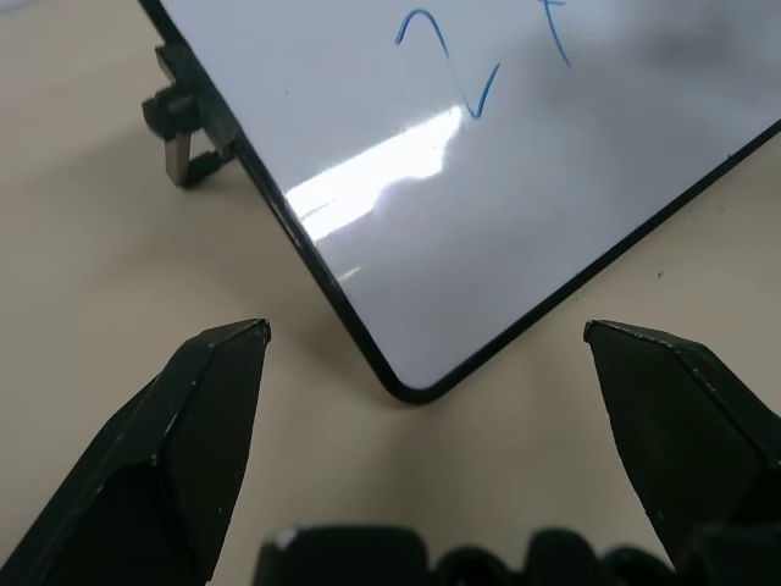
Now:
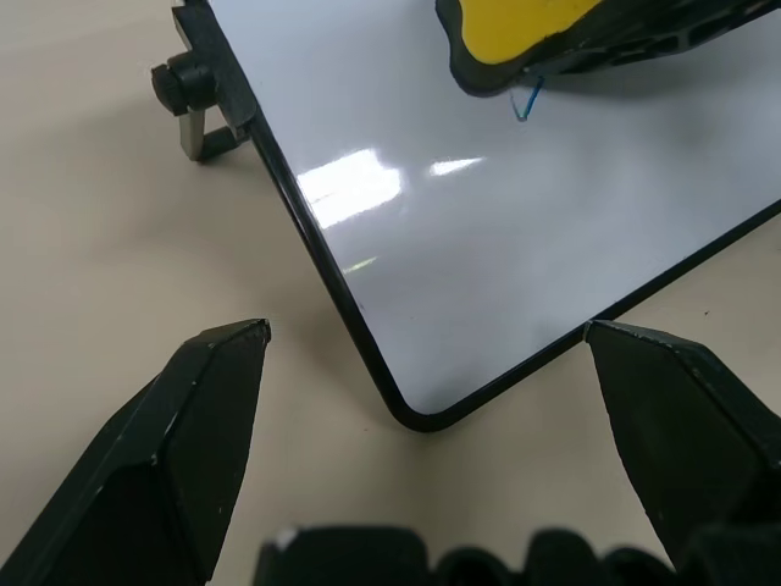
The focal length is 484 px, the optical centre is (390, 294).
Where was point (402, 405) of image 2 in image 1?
[396, 383]
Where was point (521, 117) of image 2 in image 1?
[475, 115]
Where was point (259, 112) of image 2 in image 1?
[241, 133]
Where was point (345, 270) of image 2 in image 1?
[332, 264]
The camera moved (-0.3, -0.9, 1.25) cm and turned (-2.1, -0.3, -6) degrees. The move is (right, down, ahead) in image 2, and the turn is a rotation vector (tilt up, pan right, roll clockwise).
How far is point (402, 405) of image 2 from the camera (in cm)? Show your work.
Match in image 1: (396, 383)
Lens distortion: small
Corrected for the turn = (396, 383) rotated by (2.1, 0.3, 6) degrees = (390, 365)
Shift in y = 365 - 405 = -40 px
Pixels from centre = 365 - 294 = 71 px
Depth = (focal length * move down - pixels from centre * move ahead) / shift = (484 * (-0.9) - 71 * 1.25) / (-40) = (-435.6 - 88.75) / (-40) = -524.35 / (-40) = 13.1 cm
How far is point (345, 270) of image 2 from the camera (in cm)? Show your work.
Match in image 1: (332, 264)
Lens distortion: small
Corrected for the turn = (332, 264) rotated by (2.1, 0.3, 6) degrees = (339, 240)
Shift in y = 240 - 270 = -30 px
Pixels from centre = 240 - 294 = -54 px
Depth = (focal length * move down - pixels from centre * move ahead) / shift = (484 * (-0.9) - (-54) * 1.25) / (-30) = (-435.6 - (-67.5)) / (-30) = -368.1 / (-30) = 12.3 cm
